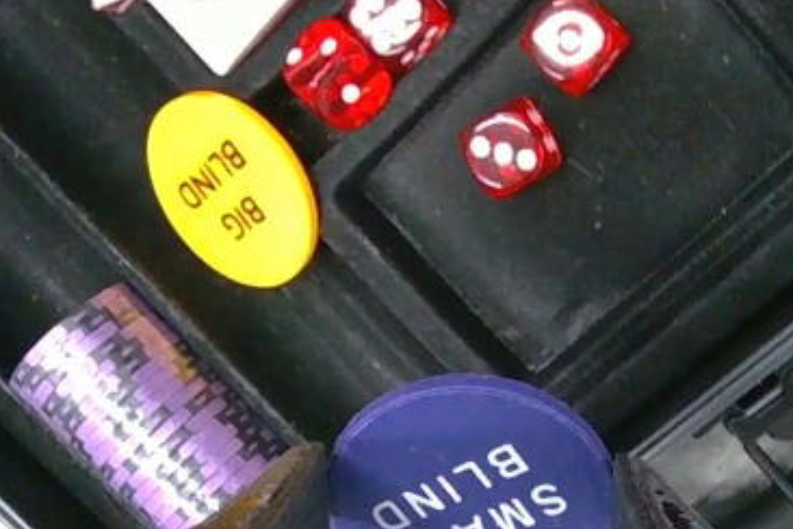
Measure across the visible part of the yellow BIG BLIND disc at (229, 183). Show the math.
True size ≈ 4.9 cm
Edge pixels: (177, 98), (289, 281)
Size in pixels = sqrt((289 - 177)^2 + (281 - 98)^2) = 215 px
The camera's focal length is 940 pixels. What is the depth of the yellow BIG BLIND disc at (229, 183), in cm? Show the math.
Distance = focal length * true size / size in pixels = 940 * 4.9 / 215 = 21.4 cm
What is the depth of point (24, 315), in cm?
24.9
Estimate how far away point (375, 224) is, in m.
0.226
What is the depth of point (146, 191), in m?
0.238
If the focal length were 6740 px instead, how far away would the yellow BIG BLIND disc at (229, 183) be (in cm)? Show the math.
Distance = focal length * true size / size in pixels = 6740 * 4.9 / 215 = 153.6 cm
